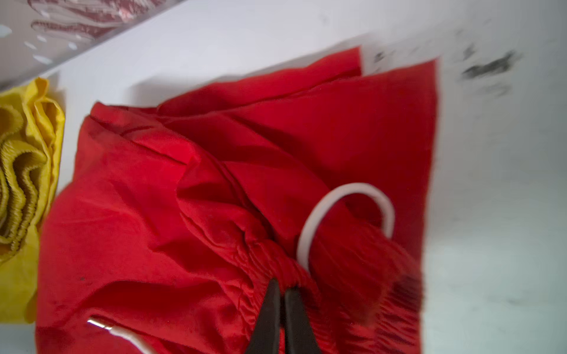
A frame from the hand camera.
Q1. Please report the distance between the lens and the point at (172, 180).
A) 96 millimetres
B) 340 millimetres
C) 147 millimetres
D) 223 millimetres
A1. C) 147 millimetres

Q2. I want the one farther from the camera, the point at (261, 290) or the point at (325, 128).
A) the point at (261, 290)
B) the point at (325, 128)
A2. B) the point at (325, 128)

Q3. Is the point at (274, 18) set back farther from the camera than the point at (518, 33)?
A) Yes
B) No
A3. A) Yes

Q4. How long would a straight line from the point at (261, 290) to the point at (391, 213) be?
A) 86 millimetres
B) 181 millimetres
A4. A) 86 millimetres

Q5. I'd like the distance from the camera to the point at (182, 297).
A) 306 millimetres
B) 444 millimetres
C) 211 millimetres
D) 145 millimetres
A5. D) 145 millimetres

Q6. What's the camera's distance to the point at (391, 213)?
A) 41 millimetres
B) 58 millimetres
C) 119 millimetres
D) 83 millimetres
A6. C) 119 millimetres

